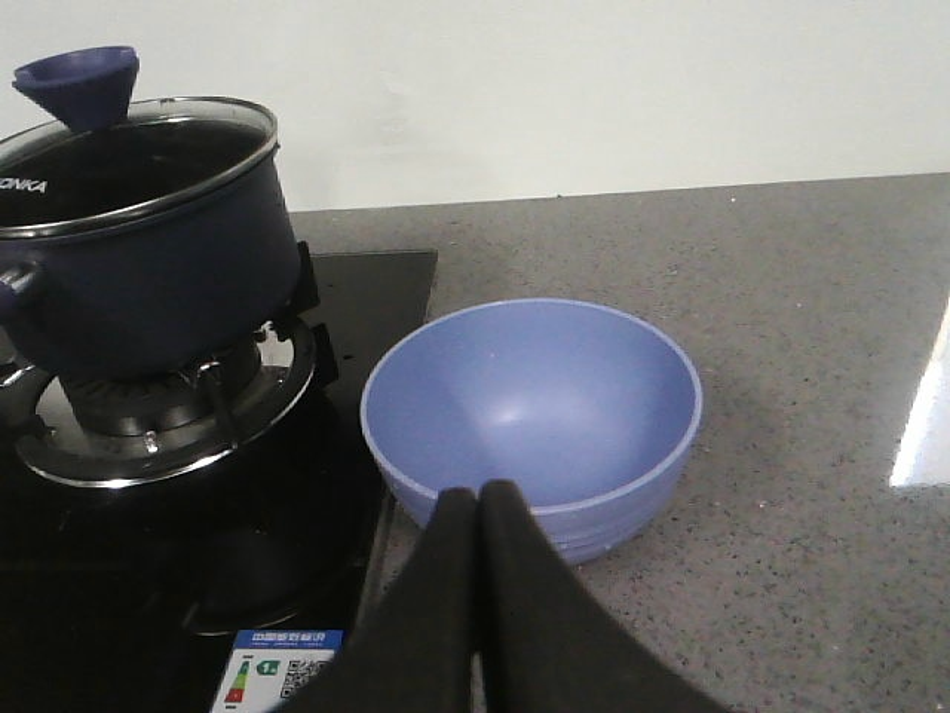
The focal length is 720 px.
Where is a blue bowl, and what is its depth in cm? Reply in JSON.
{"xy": [533, 403], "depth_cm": 40.6}
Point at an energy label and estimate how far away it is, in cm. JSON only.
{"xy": [282, 667], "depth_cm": 30.1}
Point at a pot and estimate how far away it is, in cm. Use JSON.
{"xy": [147, 281], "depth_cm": 34.4}
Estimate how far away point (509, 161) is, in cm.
65.3
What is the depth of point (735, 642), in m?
0.296
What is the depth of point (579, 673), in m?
0.066
